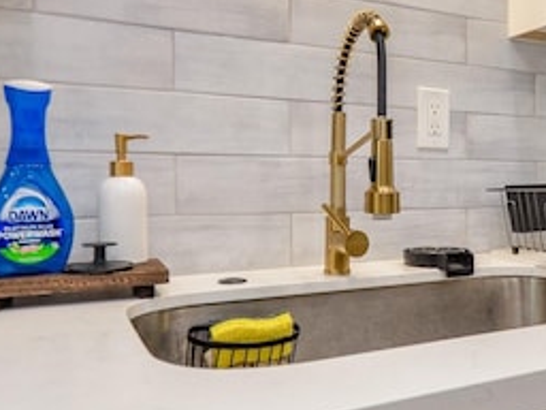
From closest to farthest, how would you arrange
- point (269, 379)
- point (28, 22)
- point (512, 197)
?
point (269, 379), point (28, 22), point (512, 197)

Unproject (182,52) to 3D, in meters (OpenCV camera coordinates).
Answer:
(-0.14, -0.26, 1.01)

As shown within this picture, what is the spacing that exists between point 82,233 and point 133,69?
0.90 ft

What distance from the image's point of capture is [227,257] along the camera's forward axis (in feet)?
3.43

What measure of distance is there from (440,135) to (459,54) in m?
0.19

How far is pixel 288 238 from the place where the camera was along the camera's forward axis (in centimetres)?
108

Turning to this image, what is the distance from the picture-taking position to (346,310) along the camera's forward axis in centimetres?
97

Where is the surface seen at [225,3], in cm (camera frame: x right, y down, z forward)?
(-8, -36, 102)

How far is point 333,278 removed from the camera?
3.19 ft

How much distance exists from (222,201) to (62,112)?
0.94ft

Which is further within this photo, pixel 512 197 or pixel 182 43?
pixel 512 197

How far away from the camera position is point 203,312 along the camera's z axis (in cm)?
89

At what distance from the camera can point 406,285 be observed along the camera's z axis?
0.99 m

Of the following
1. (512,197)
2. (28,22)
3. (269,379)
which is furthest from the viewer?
(512,197)

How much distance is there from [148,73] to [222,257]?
0.34 meters

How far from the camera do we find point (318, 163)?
1.09 m

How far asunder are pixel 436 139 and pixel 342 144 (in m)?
0.29

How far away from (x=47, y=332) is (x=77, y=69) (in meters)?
0.46

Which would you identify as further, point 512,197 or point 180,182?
point 512,197

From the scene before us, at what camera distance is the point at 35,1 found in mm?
933

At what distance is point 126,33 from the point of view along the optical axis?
977 millimetres

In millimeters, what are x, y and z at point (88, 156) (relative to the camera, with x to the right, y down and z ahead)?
(-278, -80, 969)

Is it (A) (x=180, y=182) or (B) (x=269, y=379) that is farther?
(A) (x=180, y=182)
